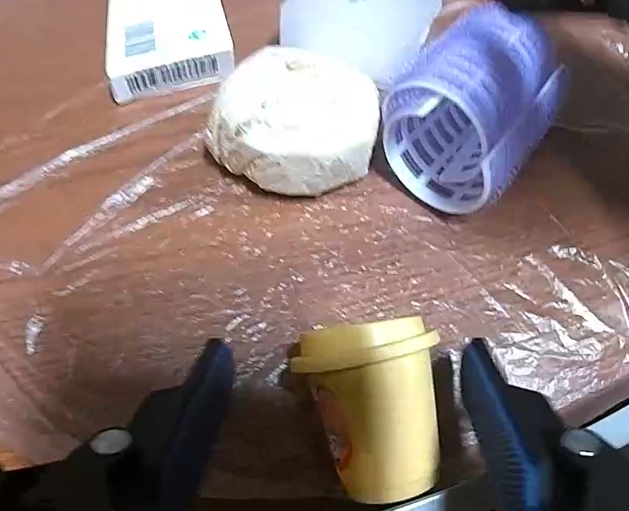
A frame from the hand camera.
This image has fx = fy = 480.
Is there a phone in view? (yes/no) no
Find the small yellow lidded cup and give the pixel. <376, 414>
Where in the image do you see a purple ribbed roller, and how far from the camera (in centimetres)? <472, 113>, 12.3 cm
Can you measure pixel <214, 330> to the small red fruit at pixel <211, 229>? not visible
